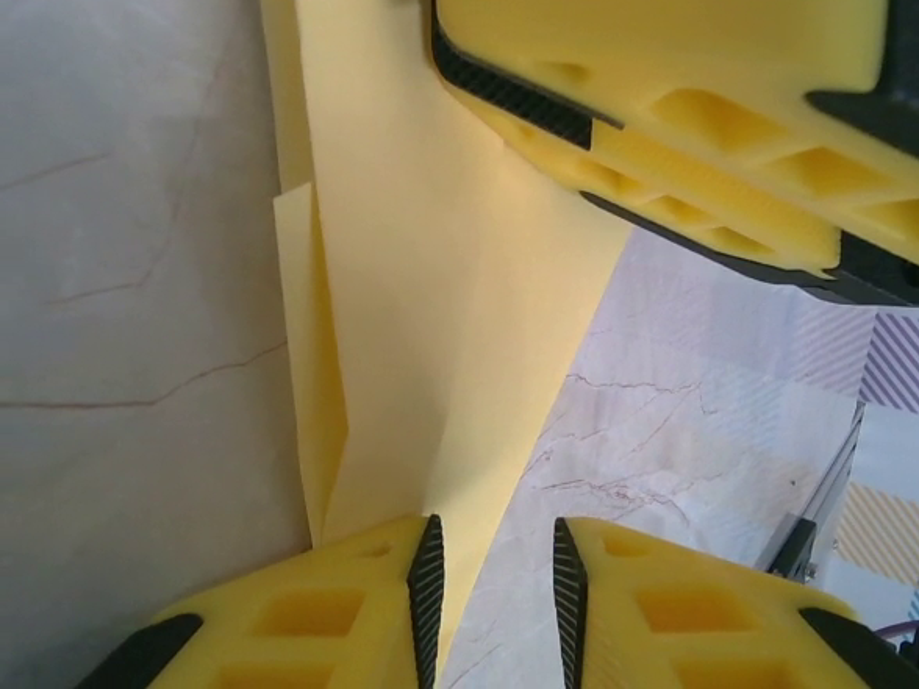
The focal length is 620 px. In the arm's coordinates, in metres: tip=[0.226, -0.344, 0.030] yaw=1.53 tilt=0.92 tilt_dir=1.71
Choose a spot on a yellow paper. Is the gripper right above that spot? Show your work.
Yellow paper: at (471, 267)
Where the gripper would land: (438, 519)
Gap right in the picture: about 0.008 m
Gap up in the picture: about 0.041 m
Picture right, in the arm's axes = (cos(yaw), sin(yaw)) = (cos(1.53), sin(1.53)) = (0.041, 0.999)
Picture up, in the arm's axes = (-sin(yaw), cos(yaw)) = (-0.999, 0.041)
Move = gap right * picture right + gap up * picture up = 0.008 * (0.041, 0.999) + 0.041 * (-0.999, 0.041) = (-0.041, 0.010) m
Goal = tip + move = (0.226, -0.344) + (-0.041, 0.010) = (0.185, -0.334) m
Distance to move = sqrt((-0.041)^2 + 0.010^2) = 0.042 m
Lined up (within 0.02 m)? 0.042 >= 0.02, so no
